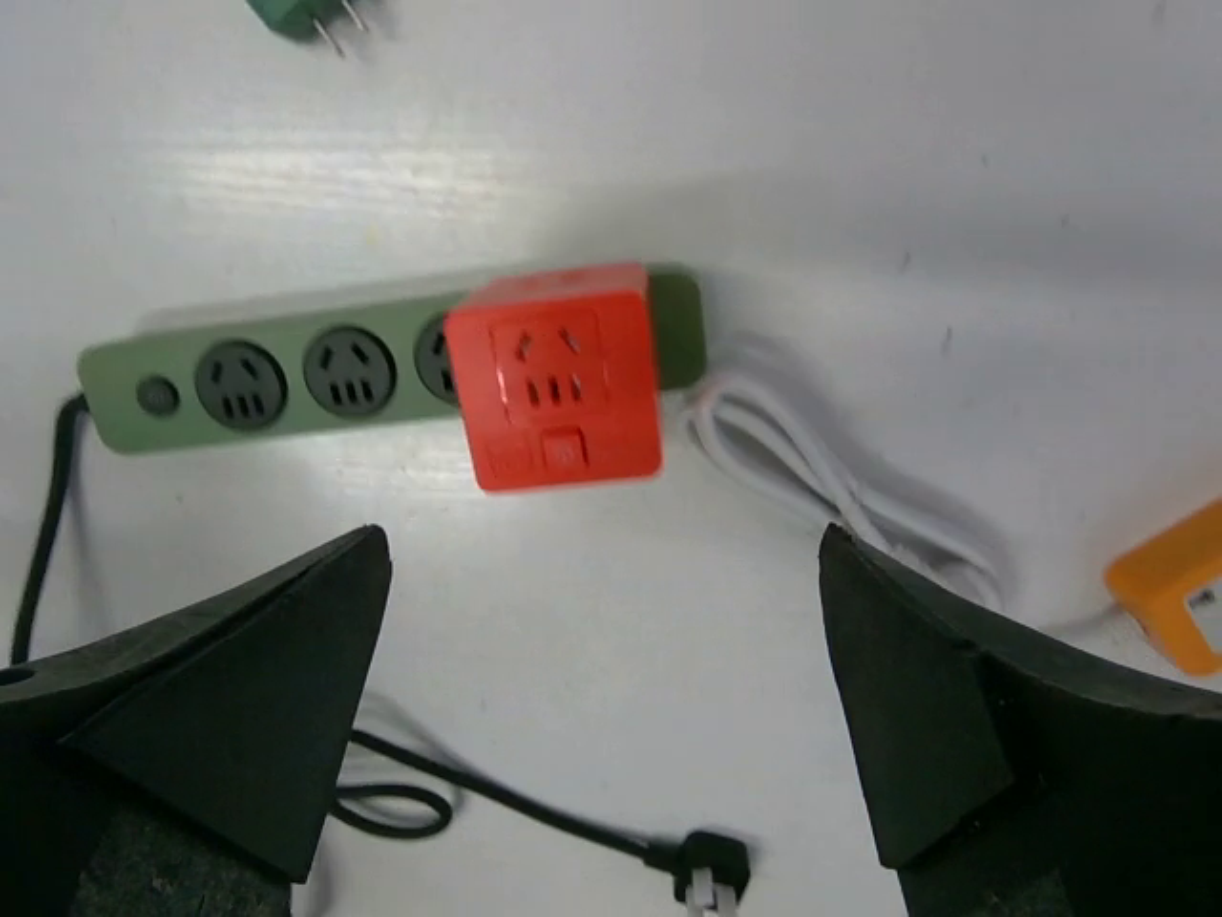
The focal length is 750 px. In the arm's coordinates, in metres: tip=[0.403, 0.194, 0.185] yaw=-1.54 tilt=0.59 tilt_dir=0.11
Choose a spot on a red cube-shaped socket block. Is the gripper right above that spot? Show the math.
Red cube-shaped socket block: at (554, 358)
Going straight down, the gripper lands at: (625, 439)
Error right in the picture ≈ -0.020 m
Error up in the picture ≈ 0.025 m
Picture right, in the arm's axes = (cos(yaw), sin(yaw)) = (cos(-1.54), sin(-1.54)) = (0.031, -1.000)
Picture up, in the arm's axes = (-sin(yaw), cos(yaw)) = (1.000, 0.031)
Move = error right × picture right + error up × picture up = -0.020 × (0.031, -1.000) + 0.025 × (1.000, 0.031) = (0.024, 0.021) m
New position = tip + move = (0.403, 0.194) + (0.024, 0.021) = (0.427, 0.215) m
Distance to move = √(0.024² + 0.021²) = 0.032 m
Lined up (within 0.02 m)? 0.032 ≥ 0.02, so no
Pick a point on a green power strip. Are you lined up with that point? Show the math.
Green power strip: at (146, 383)
Going straight down, the gripper lands at: (625, 439)
Error right in the picture ≈ -0.193 m
Error up in the picture ≈ 0.004 m
Picture right, in the arm's axes = (cos(yaw), sin(yaw)) = (cos(-1.54), sin(-1.54)) = (0.031, -1.000)
Picture up, in the arm's axes = (-sin(yaw), cos(yaw)) = (1.000, 0.031)
Move = error right × picture right + error up × picture up = -0.193 × (0.031, -1.000) + 0.004 × (1.000, 0.031) = (-0.002, 0.193) m
New position = tip + move = (0.403, 0.194) + (-0.002, 0.193) = (0.401, 0.387) m
Distance to move = √((-0.002)² + 0.193²) = 0.193 m
Lined up (within 0.02 m)? 0.193 ≥ 0.02, so no
